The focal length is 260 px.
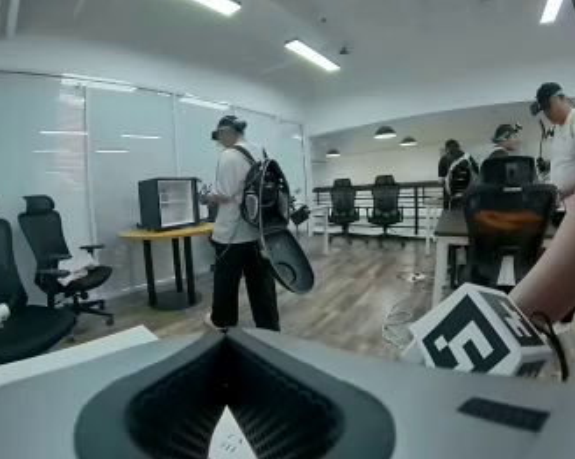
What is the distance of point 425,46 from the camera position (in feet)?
14.028

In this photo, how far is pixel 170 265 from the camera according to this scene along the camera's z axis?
9.969 feet

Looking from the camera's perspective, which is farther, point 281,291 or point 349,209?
point 349,209

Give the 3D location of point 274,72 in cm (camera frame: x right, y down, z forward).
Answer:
(-13.8, -301.1, 462.3)

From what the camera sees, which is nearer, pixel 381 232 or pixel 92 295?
pixel 92 295

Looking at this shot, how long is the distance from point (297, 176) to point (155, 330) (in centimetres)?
416.1

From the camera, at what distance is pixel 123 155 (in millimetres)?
2448

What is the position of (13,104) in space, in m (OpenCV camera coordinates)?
(-2.435, -1.141, 1.408)

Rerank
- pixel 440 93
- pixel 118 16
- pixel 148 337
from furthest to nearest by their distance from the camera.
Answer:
pixel 440 93 → pixel 118 16 → pixel 148 337

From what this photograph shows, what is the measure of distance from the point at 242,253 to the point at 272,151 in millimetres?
3324

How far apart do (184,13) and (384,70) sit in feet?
12.703

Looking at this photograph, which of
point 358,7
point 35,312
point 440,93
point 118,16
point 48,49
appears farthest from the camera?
point 440,93

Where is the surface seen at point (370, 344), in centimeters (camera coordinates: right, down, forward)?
(61.1, 81.2, 186.7)

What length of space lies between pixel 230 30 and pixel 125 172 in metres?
2.660

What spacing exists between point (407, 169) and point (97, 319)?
6038 millimetres

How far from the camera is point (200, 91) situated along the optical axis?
3259 millimetres

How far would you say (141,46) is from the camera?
2.427 meters

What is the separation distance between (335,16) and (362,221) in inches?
148.06

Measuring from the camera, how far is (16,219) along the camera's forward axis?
1.586m

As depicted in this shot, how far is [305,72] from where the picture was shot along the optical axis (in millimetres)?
5210

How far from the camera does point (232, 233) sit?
167.1 centimetres

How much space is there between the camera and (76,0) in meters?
1.635
